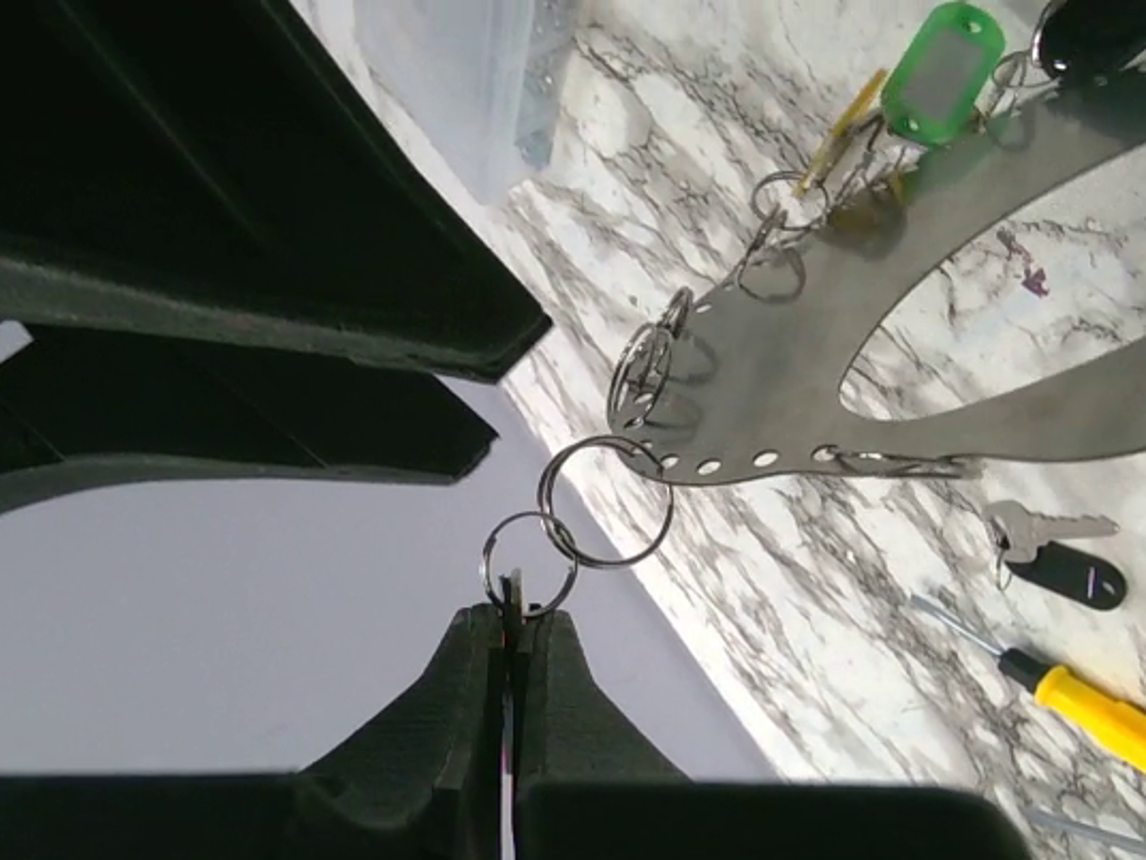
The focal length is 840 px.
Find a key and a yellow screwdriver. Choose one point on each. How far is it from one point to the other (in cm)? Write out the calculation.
Key: pixel (1025, 529), depth ≈ 32.1 cm
Yellow screwdriver: pixel (1129, 732), depth ≈ 32.0 cm
Gap in the image plane ≈ 8.8 cm
Depth gap = 32.1 − 32.0 = 0.1 cm
Straight-line distance = √(gap in the image plane² + depth gap²) = √(8.8² + 0.1²) = 8.8 cm
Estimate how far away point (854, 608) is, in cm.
46.3
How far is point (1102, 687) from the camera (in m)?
0.337
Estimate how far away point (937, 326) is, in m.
0.306
